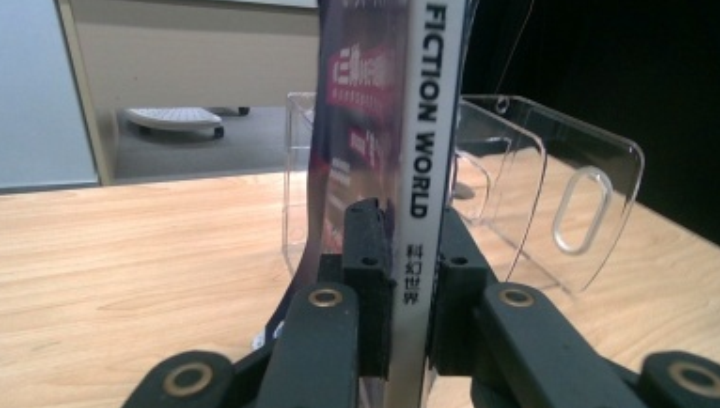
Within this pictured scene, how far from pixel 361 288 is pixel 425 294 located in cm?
1.2

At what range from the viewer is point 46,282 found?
0.301m

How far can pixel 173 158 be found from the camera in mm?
1742

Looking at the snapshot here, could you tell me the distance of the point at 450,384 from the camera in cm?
27.5

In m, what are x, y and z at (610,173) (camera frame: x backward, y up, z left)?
(-0.333, 0.024, -0.203)

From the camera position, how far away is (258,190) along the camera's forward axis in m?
0.459

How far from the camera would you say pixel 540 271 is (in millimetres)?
398

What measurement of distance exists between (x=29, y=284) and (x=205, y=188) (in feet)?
0.606

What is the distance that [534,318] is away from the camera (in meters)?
0.067

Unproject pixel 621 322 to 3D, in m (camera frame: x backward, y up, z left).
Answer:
(-0.352, -0.103, -0.226)

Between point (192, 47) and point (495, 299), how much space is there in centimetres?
147.8

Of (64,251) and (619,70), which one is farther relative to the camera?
(619,70)

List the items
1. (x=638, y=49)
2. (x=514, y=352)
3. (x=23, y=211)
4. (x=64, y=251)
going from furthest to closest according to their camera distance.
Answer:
1. (x=638, y=49)
2. (x=23, y=211)
3. (x=64, y=251)
4. (x=514, y=352)

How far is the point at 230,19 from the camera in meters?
1.330

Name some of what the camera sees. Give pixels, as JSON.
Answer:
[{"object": "clear rack", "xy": [538, 187]}]

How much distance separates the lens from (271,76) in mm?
1491

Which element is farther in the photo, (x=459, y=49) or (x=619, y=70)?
(x=619, y=70)

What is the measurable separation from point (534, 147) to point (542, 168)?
22 millimetres
